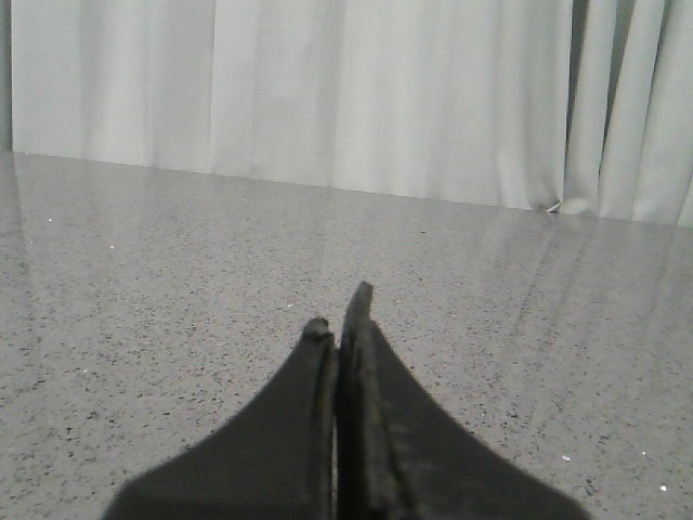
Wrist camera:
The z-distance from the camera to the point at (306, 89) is 75 cm.
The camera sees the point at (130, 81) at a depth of 75 cm.
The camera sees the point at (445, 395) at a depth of 30 cm.
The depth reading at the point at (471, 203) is 80 cm.
